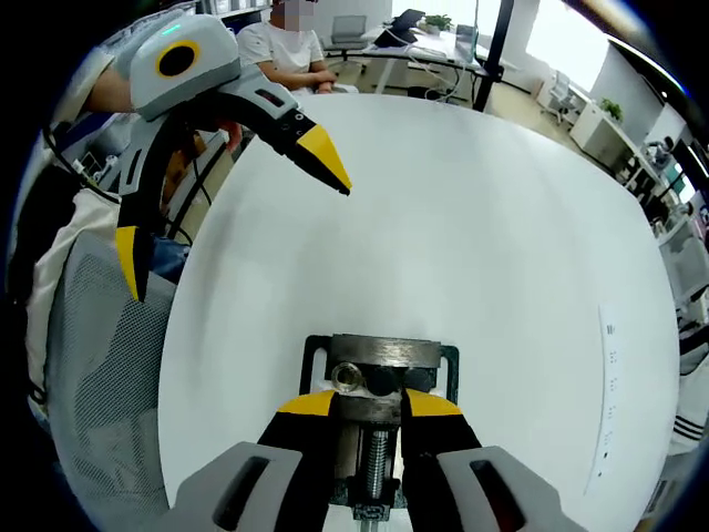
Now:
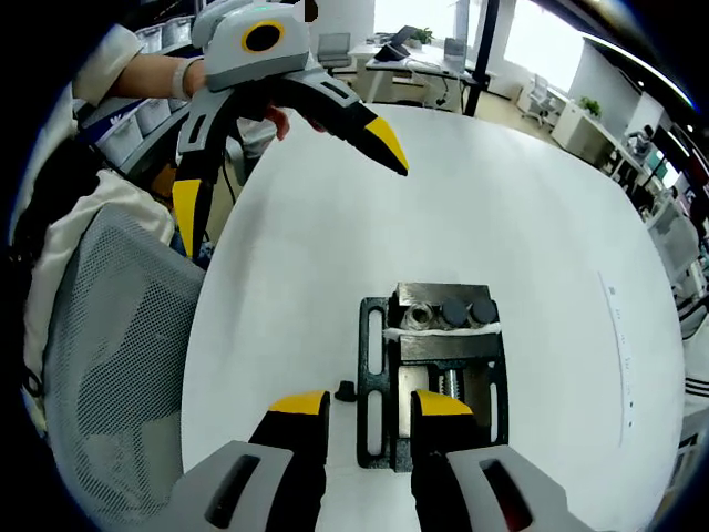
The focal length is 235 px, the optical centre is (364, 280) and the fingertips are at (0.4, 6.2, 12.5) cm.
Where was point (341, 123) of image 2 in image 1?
[276, 136]
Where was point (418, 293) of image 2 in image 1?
[354, 348]
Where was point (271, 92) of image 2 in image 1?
[214, 105]
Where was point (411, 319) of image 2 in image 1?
[336, 380]
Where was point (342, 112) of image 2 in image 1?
[274, 124]
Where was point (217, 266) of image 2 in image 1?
[186, 283]
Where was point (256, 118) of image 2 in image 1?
[211, 128]
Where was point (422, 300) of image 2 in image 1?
[354, 359]
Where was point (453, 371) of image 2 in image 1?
[384, 432]
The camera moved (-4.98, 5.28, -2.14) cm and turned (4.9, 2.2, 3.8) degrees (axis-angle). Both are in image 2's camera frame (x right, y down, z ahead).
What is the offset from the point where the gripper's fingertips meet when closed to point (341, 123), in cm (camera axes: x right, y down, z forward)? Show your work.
Same point in image 1: (276, 136)
Lens distortion: too large to triangulate
Depth: about 14.8 cm
Right of the camera: about -1.7 cm
Down from the camera: about -11.9 cm
Offset = (right, down, depth) - fingertips = (-1.7, -11.9, 14.8) - (0.4, 6.2, 12.5) = (-2.1, -18.1, 2.3) cm
Between the fingers? no
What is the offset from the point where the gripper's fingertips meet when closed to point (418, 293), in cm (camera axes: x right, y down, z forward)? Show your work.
Same point in image 1: (354, 348)
Lens distortion: small
With the camera's turn undone = (354, 348) rotated by (-4.9, -2.2, -3.8) degrees = (350, 371)
Shift in y = 371 - 293 = 78 px
Pixels from centre = 371 - 280 = 91 px
Depth = (focal length * move down - pixels from centre * move ahead) / shift = (235 * 5.28 - 91 * (-2.14)) / 78 = (1240.8 - (-194.74)) / 78 = 1435.54 / 78 = 18.4 cm
Right of the camera = (x - centre x) * depth / focal length = (418 - 364) * 18.4 / 235 = 4.2 cm
Down from the camera = (y - centre y) * depth / focal length = (293 - 280) * 18.4 / 235 = 1.0 cm
Offset = (right, down, depth) - fingertips = (4.2, 1.0, 18.4) - (0.4, 6.2, 12.5) = (3.8, -5.2, 5.9) cm
Between the fingers? no
